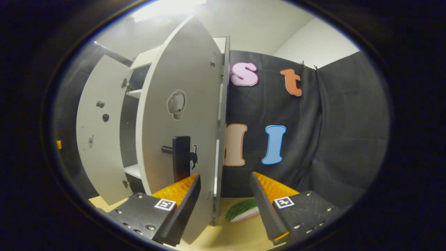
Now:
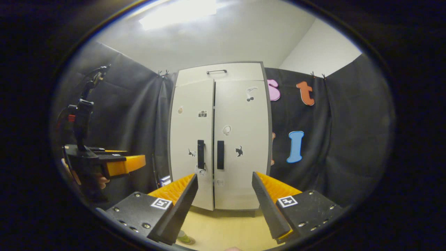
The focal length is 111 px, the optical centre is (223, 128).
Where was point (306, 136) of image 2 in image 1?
[289, 133]
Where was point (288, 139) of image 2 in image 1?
[265, 135]
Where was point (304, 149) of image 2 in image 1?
[285, 148]
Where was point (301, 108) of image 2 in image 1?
[284, 98]
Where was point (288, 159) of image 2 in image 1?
[264, 160]
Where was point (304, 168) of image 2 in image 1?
[284, 172]
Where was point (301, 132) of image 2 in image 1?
[283, 127]
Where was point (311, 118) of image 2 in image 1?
[297, 111]
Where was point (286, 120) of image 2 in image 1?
[263, 111]
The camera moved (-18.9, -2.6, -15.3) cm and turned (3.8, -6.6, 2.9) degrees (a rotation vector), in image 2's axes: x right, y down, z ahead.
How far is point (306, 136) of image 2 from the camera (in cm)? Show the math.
In image 1: (289, 133)
Lens distortion: too large to triangulate
Estimated depth ≈ 80.6 cm
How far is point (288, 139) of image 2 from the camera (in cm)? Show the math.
In image 1: (265, 135)
Lens distortion: too large to triangulate
Estimated depth ≈ 83.5 cm
